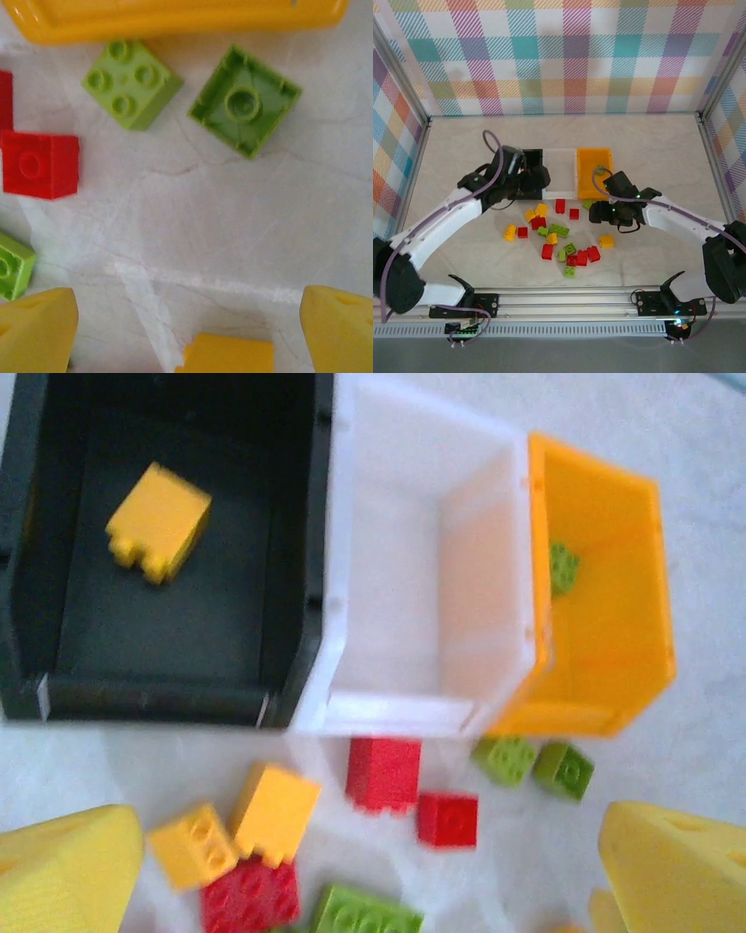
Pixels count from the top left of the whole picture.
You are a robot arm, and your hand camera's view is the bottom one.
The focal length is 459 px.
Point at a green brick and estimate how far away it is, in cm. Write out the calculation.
Position in the image: (563, 566)
Edges: (565, 545), (565, 593)
Apparent size = 593 - 545 = 48 px
Real size ~ 3.8 cm
Depth = focal length * real size / apparent size = 459 * 3.8 / 48 = 36.3 cm
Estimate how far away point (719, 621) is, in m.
0.467
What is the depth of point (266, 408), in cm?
24.0
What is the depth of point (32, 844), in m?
0.072
